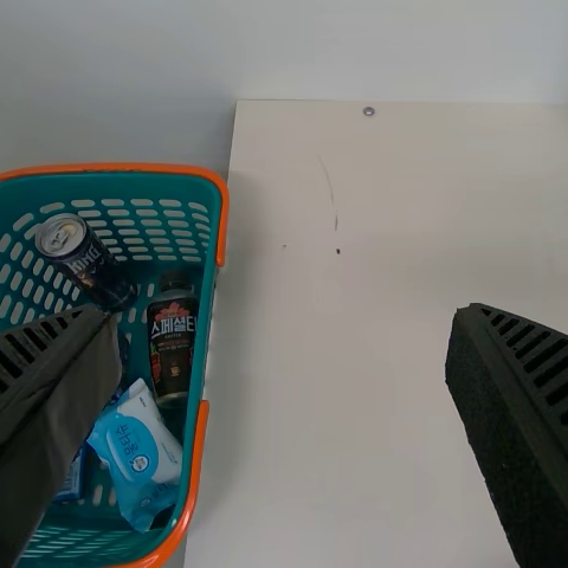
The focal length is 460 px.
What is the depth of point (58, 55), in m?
0.534
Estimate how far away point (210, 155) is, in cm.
68.2
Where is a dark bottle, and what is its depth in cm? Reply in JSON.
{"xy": [173, 337], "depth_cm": 52.6}
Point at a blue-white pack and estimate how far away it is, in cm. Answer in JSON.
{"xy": [141, 453], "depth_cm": 48.2}
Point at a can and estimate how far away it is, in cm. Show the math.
Pixel: (88, 263)
Edge pixels: (71, 279), (103, 246)
Size in pixels = √((103 − 71)² + (279 − 246)²) = 46 px
Physical size ≈ 5.0 cm
Depth = focal length × physical size / size in pixels = 460 × 5.0 / 46 = 50.0 cm
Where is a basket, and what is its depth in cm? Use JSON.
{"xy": [191, 407], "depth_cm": 36.1}
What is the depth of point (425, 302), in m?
0.473
